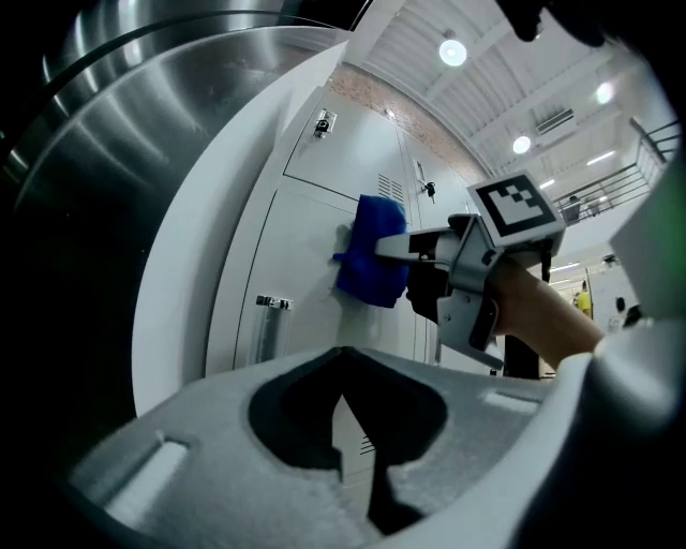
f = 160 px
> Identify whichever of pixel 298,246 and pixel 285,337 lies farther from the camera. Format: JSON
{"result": "pixel 298,246"}
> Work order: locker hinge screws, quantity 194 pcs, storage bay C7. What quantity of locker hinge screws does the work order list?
194 pcs
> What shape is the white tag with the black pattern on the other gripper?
The tag is flat and square.
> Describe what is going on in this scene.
A hand-held gripper with a black and white marker is holding a blue cloth-like item against a pale grey metal locker. The view is a wide, curved one, with the jaws of another gripper in the foreground. Behind the lockers there is a brick wall and a high white ceiling with round lights.
